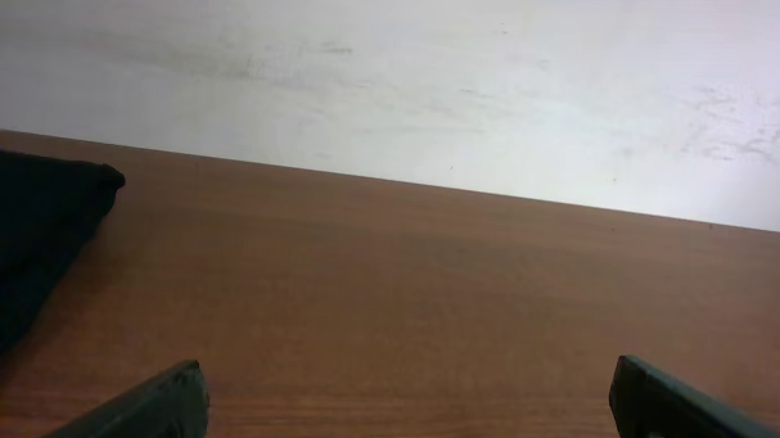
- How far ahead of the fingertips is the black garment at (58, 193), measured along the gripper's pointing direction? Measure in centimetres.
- 24.4 cm more.
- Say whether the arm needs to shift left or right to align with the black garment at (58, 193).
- I'm going with left.
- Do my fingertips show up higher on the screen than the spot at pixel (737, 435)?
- Yes.
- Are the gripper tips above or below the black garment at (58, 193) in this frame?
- The gripper tips appear below the black garment at (58, 193) in the frame.
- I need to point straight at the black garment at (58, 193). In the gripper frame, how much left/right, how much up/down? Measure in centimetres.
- Go 28.7 cm to the left and 4.7 cm down.
